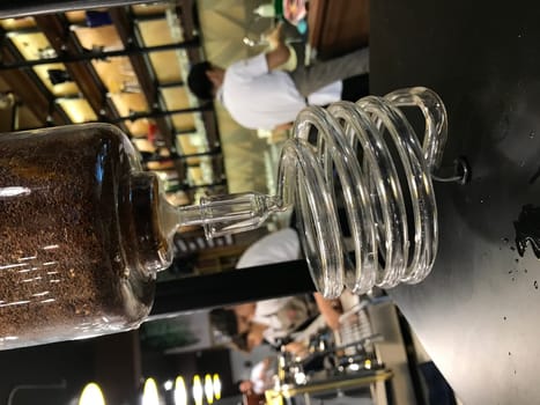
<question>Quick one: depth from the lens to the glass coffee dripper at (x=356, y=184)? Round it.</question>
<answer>Approximately 26 inches.</answer>
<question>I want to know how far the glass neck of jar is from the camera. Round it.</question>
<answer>Approximately 27 inches.</answer>
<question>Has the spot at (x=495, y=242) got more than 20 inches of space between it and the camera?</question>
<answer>Yep.</answer>
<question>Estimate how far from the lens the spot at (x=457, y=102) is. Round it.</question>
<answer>Approximately 29 inches.</answer>
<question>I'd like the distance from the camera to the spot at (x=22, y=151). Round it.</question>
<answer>Approximately 27 inches.</answer>
